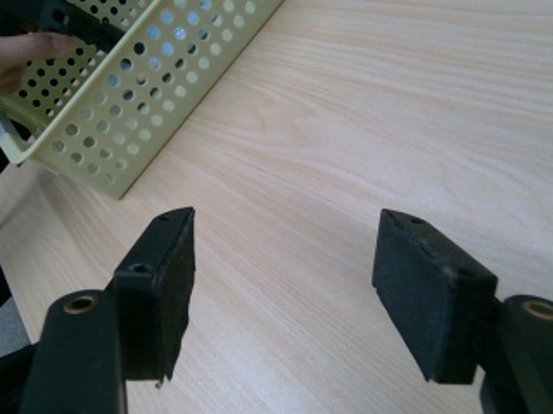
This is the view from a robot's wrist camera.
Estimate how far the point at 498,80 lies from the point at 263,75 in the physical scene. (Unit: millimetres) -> 159 mm
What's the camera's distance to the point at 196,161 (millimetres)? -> 283 mm
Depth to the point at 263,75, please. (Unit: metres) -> 0.292 m
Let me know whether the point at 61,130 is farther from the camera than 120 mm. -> yes
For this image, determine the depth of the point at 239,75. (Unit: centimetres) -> 30.6 cm
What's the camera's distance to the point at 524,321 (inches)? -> 2.6 in
